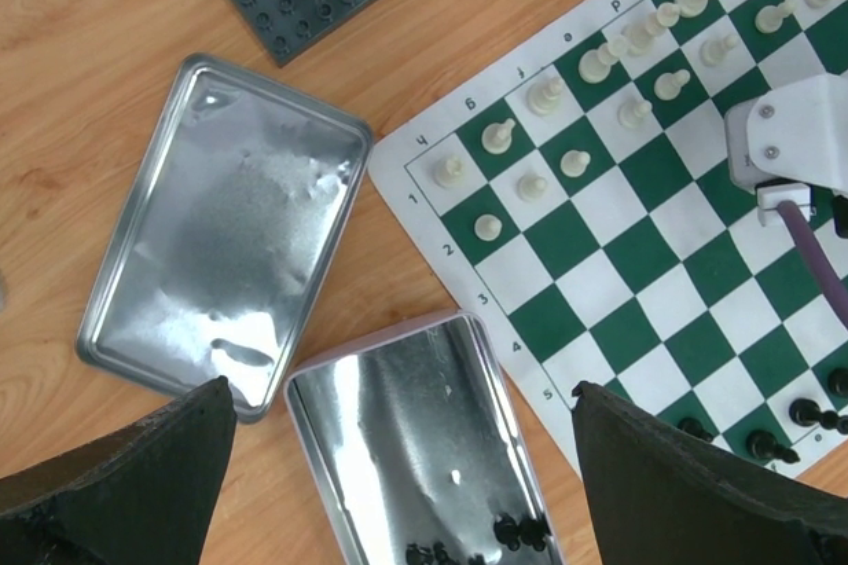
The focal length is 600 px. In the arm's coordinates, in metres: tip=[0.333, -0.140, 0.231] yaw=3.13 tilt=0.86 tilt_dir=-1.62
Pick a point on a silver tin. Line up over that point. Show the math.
Silver tin: at (234, 215)
Spot straight below the gripper: (389, 346)
Offset right in the image ≈ -0.093 m
Offset up in the image ≈ 0.075 m
Image right, in the arm's axes = (cos(yaw), sin(yaw)) = (cos(3.13), sin(3.13)) = (-1.000, 0.012)
Image up, in the arm's axes = (-sin(yaw), cos(yaw)) = (-0.012, -1.000)
Move = offset right × image right + offset up × image up = -0.093 × (-1.000, 0.012) + 0.075 × (-0.012, -1.000) = (0.092, -0.076) m
Target = tip + move = (0.333, -0.140) + (0.092, -0.076) = (0.425, -0.216) m
Length of the move = √(0.092² + (-0.076)²) = 0.119 m
Lined up before moving (within 0.02 m)? 0.119 ≥ 0.02, so no
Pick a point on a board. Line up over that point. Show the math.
Board: at (635, 290)
Spot straight below the gripper: (389, 346)
Offset right in the image ≈ 0.157 m
Offset up in the image ≈ 0.035 m
Image right, in the arm's axes = (cos(yaw), sin(yaw)) = (cos(3.13), sin(3.13)) = (-1.000, 0.012)
Image up, in the arm's axes = (-sin(yaw), cos(yaw)) = (-0.012, -1.000)
Move = offset right × image right + offset up × image up = 0.157 × (-1.000, 0.012) + 0.035 × (-0.012, -1.000) = (-0.157, -0.033) m
Target = tip + move = (0.333, -0.140) + (-0.157, -0.033) = (0.176, -0.173) m
Length of the move = √((-0.157)² + (-0.033)²) = 0.160 m
Lined up before moving (within 0.02 m)? 0.160 ≥ 0.02, so no
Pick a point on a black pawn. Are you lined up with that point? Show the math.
Black pawn: at (764, 447)
Spot straight below the gripper: (389, 346)
Offset right in the image ≈ 0.249 m
Offset up in the image ≈ -0.066 m
Image right, in the arm's axes = (cos(yaw), sin(yaw)) = (cos(3.13), sin(3.13)) = (-1.000, 0.012)
Image up, in the arm's axes = (-sin(yaw), cos(yaw)) = (-0.012, -1.000)
Move = offset right × image right + offset up × image up = 0.249 × (-1.000, 0.012) + (-0.066) × (-0.012, -1.000) = (-0.248, 0.069) m
Target = tip + move = (0.333, -0.140) + (-0.248, 0.069) = (0.085, -0.071) m
Length of the move = √((-0.248)² + 0.069²) = 0.257 m
Lined up (within 0.02 m)? 0.257 ≥ 0.02, so no
